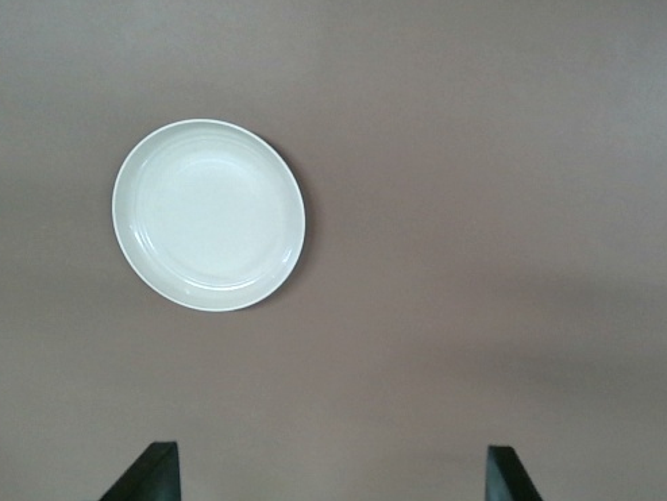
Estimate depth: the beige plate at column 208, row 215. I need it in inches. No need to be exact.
~22 in

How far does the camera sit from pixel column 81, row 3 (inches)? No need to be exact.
~21 in

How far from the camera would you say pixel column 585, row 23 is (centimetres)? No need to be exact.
~49 cm

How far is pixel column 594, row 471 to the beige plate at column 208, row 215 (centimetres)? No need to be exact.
~54 cm

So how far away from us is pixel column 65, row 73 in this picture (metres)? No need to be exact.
~0.55 m

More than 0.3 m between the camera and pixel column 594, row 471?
yes

